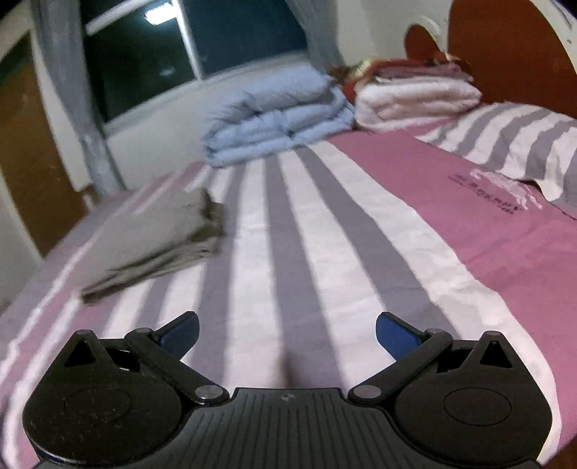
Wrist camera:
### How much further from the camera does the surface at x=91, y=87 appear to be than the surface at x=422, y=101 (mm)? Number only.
512

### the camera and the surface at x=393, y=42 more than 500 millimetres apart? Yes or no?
yes

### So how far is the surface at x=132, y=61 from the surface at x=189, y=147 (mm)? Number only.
837

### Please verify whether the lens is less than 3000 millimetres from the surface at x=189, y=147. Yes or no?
yes

